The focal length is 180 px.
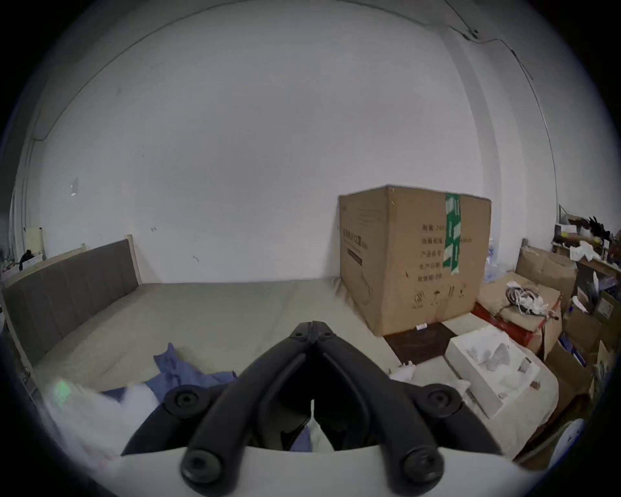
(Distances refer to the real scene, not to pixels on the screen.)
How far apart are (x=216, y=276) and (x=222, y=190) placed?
542 millimetres

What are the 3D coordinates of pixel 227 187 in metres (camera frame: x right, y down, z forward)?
(-0.489, -0.363, 0.973)

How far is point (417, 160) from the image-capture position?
102.1 centimetres

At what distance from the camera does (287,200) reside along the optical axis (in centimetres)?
102.8

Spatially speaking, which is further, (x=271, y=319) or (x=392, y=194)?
(x=271, y=319)

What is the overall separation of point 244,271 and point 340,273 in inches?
23.69

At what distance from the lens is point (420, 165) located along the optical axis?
3.382 feet

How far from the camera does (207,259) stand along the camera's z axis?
3.455ft

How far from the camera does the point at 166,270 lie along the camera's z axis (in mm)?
1037

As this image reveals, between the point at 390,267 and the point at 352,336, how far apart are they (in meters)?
0.28

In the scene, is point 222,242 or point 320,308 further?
point 222,242

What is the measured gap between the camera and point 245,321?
26.53 inches

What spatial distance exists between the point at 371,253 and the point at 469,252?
1.315 ft

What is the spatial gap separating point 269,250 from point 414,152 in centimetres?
116.3

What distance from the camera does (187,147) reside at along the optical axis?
0.88m

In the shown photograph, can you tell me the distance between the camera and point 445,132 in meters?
0.97

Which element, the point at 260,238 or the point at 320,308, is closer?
the point at 320,308

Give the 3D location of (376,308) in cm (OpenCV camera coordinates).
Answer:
(22.7, 20.3, 58.3)

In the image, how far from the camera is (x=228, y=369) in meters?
0.42

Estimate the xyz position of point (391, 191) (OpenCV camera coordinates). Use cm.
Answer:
(22.7, -16.1, 46.8)

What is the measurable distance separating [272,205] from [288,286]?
0.47 metres

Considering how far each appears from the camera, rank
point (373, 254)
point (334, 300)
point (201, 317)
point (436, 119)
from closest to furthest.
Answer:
point (373, 254)
point (201, 317)
point (334, 300)
point (436, 119)

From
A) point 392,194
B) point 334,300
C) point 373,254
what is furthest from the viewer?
point 334,300
